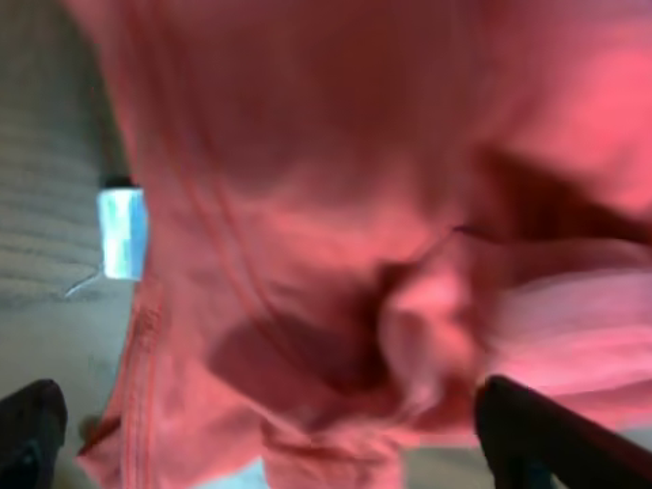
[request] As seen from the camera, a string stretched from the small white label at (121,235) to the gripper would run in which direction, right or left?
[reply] right
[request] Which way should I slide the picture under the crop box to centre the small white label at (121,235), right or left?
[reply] right
